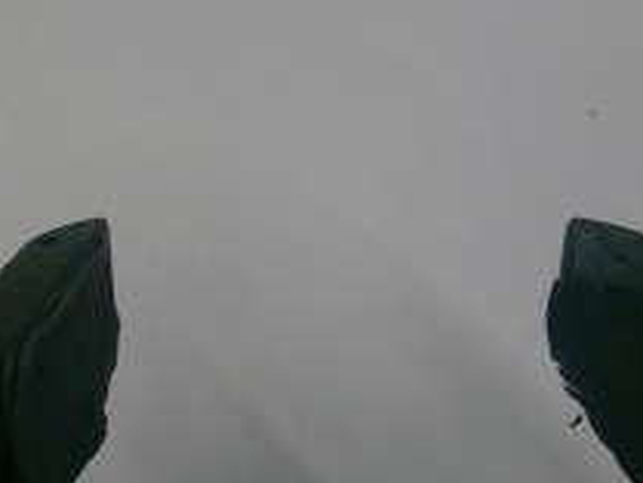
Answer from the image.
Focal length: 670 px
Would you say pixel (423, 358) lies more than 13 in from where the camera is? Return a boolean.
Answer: false
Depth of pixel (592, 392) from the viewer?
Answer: 0.093 m
